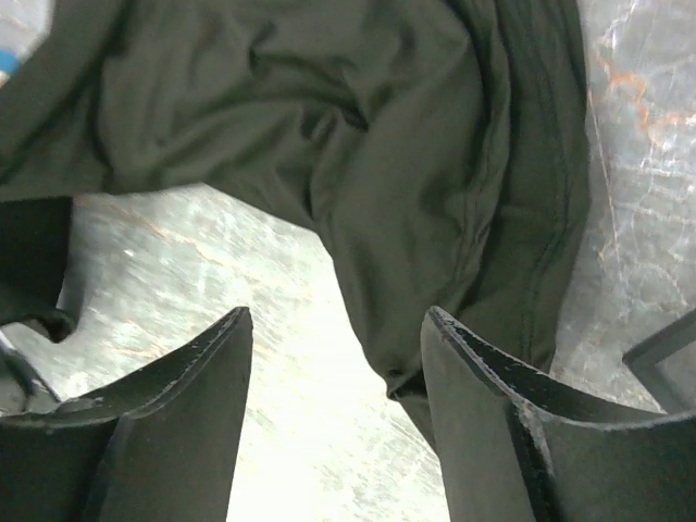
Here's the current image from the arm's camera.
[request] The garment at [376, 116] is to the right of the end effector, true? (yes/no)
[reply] yes
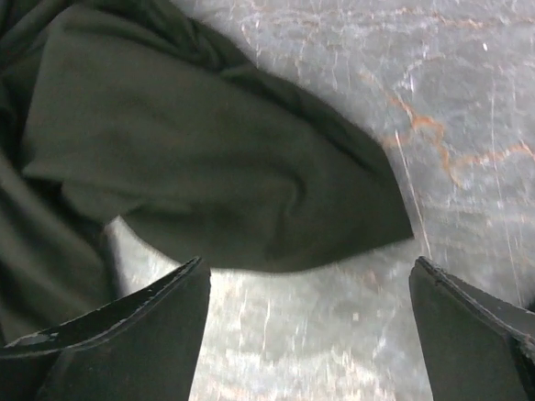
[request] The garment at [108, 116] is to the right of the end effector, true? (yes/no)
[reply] no
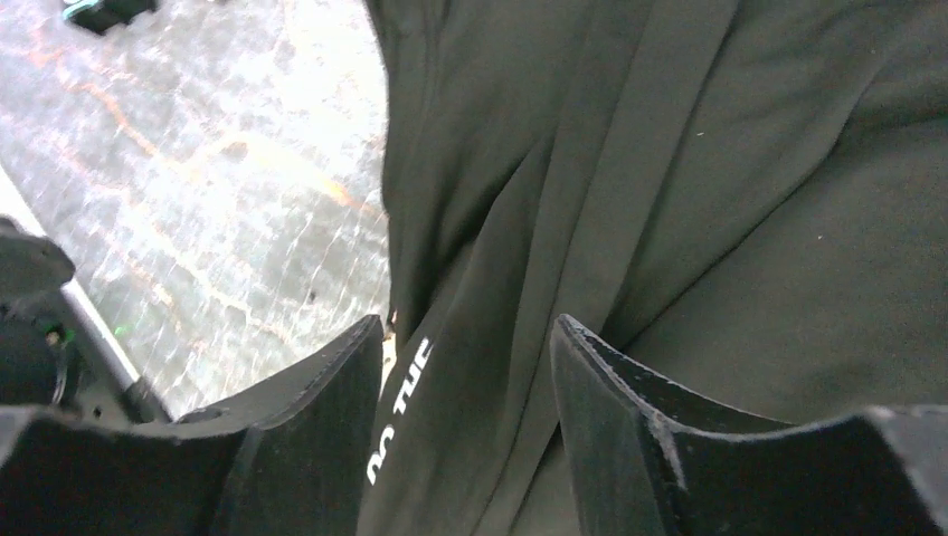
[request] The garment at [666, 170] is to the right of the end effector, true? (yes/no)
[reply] yes
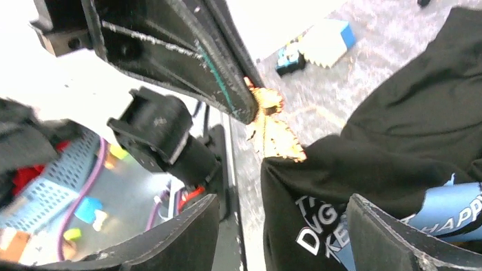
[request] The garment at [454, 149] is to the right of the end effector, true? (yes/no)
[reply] yes
